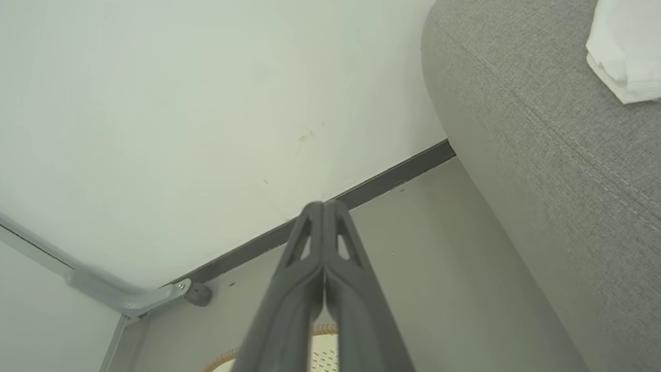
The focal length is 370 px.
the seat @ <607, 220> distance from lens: 19.4 centimetres
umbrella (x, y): not in the image
